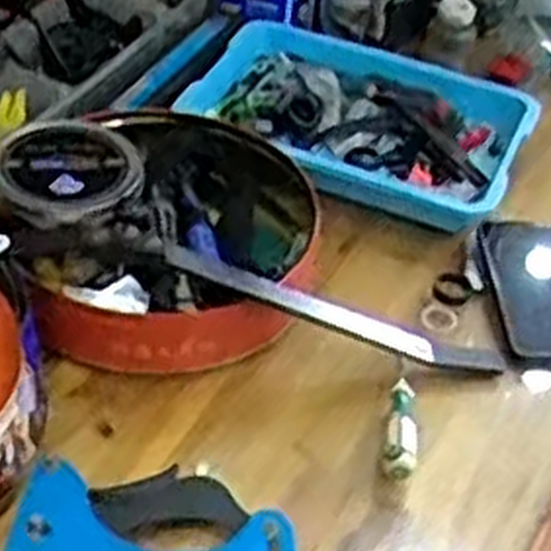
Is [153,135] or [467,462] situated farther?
[153,135]

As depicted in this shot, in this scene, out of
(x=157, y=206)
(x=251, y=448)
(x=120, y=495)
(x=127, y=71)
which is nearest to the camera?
(x=120, y=495)

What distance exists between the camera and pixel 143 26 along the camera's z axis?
1206mm

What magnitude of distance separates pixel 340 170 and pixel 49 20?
0.348 metres

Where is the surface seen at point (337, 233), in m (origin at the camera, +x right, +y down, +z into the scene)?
(0.056, -0.038, 1.081)

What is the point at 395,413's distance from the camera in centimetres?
90.0

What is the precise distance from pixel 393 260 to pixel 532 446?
8.34 inches

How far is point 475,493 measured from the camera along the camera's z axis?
89.9 centimetres

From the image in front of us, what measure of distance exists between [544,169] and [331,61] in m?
0.279

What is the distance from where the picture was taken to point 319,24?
4.122 ft

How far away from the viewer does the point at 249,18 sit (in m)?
1.282

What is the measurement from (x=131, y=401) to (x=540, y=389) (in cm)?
33.7

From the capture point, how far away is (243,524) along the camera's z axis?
81.8 cm

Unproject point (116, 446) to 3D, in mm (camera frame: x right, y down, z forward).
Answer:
(-120, 129, 880)

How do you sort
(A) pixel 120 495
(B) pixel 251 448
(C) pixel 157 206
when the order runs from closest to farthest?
(A) pixel 120 495, (B) pixel 251 448, (C) pixel 157 206

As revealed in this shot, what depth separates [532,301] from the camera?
3.347 feet

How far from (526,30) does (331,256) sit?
410mm

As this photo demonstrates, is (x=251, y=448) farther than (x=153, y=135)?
No

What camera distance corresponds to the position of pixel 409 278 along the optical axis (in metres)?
1.040

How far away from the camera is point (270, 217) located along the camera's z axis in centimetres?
107.3

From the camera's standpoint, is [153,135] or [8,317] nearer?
[8,317]

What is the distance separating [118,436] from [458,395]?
0.277 meters

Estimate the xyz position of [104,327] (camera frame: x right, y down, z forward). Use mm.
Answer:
(-131, 40, 898)
